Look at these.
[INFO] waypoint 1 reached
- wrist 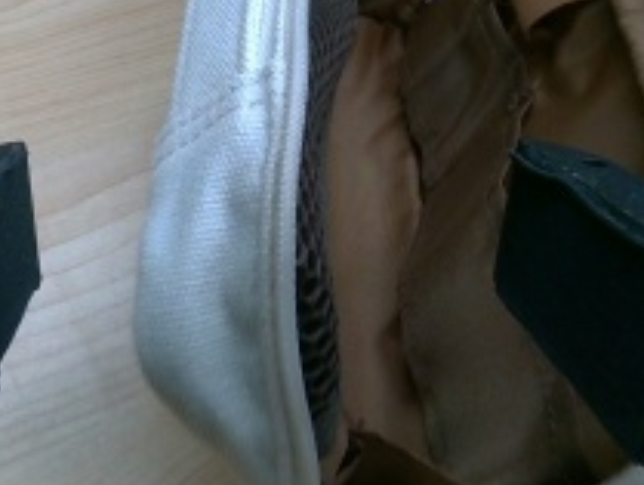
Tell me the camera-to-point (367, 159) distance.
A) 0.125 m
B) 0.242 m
B
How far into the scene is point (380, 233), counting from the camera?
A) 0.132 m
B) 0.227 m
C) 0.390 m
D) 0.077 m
B
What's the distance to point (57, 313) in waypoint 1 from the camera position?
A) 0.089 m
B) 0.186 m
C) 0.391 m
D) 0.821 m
B
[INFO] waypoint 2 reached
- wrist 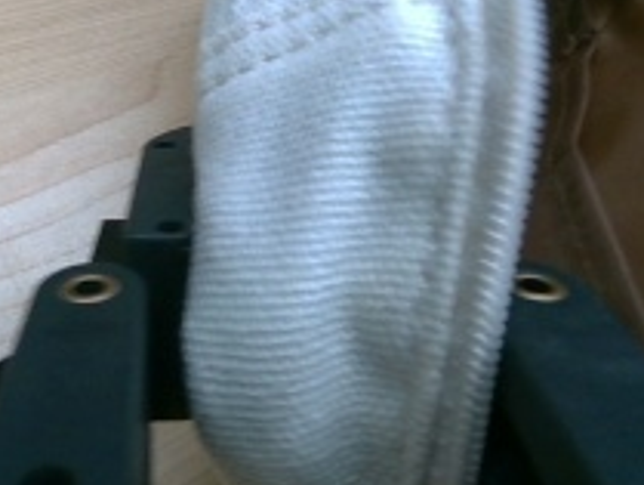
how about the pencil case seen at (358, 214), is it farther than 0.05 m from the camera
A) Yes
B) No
A
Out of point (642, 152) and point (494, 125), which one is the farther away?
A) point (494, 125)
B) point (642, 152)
B
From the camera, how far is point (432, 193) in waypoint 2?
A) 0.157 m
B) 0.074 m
B
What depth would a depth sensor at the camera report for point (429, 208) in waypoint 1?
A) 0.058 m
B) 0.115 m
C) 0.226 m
C
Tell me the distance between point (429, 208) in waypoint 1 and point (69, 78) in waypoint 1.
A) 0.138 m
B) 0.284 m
A
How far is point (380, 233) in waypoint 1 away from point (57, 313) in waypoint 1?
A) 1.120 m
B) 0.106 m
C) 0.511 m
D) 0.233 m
B
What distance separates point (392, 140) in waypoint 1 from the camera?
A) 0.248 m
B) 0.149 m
A
